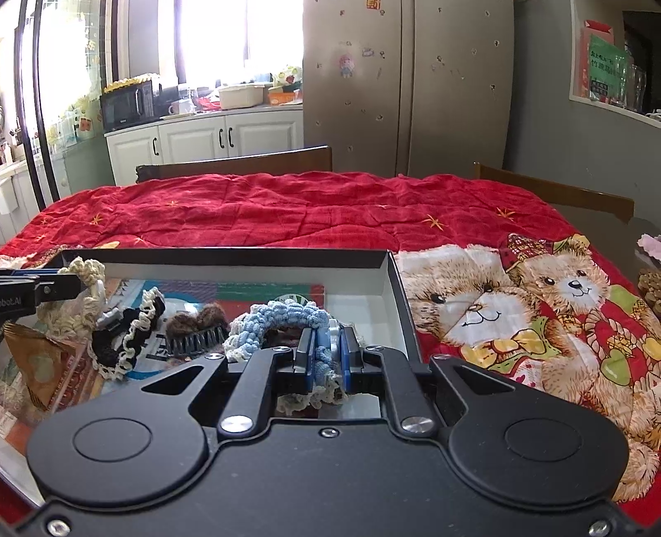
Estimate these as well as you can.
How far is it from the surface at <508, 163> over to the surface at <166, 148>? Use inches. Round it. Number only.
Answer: 74
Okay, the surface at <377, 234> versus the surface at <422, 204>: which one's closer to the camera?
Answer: surface at <377, 234>
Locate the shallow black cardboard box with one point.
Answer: <396, 284>
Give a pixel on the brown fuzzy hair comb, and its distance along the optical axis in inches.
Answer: <198, 330>, 6 inches
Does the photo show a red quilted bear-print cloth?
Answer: yep
